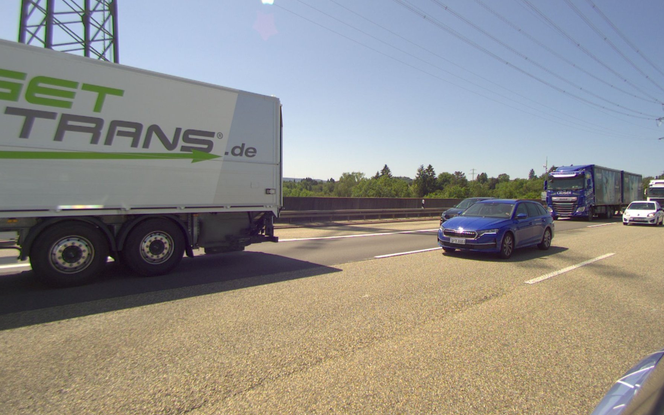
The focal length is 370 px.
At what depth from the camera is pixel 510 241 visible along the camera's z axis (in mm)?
9428

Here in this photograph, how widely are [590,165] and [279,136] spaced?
26.7 meters

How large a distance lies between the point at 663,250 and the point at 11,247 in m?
15.8

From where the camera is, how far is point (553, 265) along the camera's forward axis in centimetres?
835

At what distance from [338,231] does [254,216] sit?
296 inches

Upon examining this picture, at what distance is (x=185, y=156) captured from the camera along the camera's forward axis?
7113 millimetres

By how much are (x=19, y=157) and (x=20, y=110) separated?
2.22 feet

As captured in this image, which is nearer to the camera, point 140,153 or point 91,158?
point 91,158

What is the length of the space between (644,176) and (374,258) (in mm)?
41200

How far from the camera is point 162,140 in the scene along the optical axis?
6.82m

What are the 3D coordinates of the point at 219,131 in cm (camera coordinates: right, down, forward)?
(-230, -149, 756)

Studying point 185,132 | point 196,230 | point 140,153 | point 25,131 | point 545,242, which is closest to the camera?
point 25,131

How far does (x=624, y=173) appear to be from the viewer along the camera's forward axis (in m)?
31.7

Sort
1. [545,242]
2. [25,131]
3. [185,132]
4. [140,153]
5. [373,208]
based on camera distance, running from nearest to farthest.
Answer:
[25,131] < [140,153] < [185,132] < [545,242] < [373,208]

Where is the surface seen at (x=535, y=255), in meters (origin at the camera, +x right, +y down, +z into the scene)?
(5.21, 1.19, 9.63)

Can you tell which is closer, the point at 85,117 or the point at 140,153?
the point at 85,117

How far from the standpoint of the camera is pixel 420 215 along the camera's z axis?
2680 centimetres

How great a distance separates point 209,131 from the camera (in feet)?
24.5

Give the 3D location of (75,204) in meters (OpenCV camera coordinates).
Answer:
(-4.12, -0.04, 5.96)

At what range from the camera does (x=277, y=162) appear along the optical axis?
850 centimetres

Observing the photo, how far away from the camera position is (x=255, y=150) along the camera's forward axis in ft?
26.6

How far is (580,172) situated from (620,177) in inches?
332

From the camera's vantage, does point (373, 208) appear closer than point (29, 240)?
No
